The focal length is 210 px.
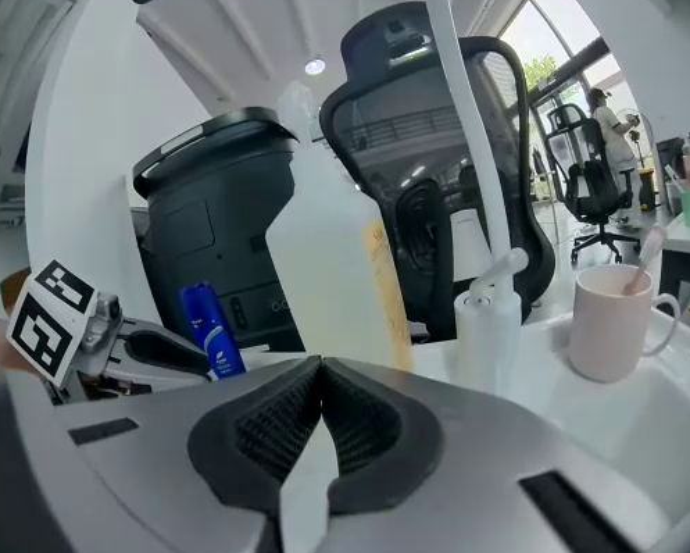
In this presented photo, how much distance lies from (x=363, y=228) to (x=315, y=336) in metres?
0.08

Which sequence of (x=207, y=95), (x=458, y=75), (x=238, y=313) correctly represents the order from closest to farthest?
1. (x=458, y=75)
2. (x=238, y=313)
3. (x=207, y=95)

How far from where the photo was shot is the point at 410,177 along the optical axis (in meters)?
0.49

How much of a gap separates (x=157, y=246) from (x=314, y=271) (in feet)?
2.03

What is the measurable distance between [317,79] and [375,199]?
5826mm

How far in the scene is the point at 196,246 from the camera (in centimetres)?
46.0

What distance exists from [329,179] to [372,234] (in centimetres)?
4.9

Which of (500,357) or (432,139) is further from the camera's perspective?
(432,139)

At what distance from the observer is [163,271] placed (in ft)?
1.57

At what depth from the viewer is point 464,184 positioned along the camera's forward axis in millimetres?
407

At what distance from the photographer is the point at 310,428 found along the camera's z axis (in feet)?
0.33

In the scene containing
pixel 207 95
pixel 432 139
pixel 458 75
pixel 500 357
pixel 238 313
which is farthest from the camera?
pixel 207 95

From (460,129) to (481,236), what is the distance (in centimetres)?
25.2

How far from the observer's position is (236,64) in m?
3.13

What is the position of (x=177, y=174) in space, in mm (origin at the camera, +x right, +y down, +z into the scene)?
(-446, -265, 417)

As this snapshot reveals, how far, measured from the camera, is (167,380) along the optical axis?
0.15m

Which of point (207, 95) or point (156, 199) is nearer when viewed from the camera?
point (156, 199)

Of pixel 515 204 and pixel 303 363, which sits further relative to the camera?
pixel 515 204

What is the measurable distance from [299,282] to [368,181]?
46.0 cm

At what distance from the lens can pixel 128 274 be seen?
1.210 ft

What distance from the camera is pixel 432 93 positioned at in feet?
1.17

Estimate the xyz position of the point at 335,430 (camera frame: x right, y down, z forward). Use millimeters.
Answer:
(-3, 80, 99)

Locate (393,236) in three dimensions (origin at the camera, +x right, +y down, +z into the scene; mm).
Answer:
(140, -111, 590)
